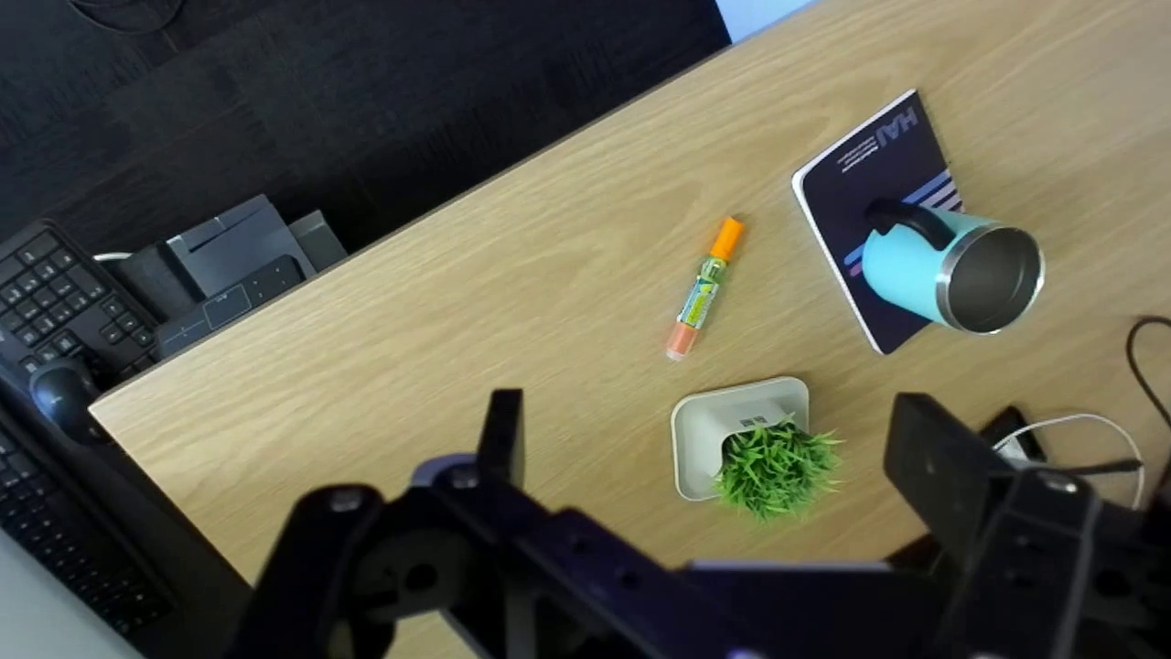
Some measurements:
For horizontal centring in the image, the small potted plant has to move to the left.
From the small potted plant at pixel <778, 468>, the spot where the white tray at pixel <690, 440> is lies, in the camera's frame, 67 mm left, 13 mm up and 67 mm forward.
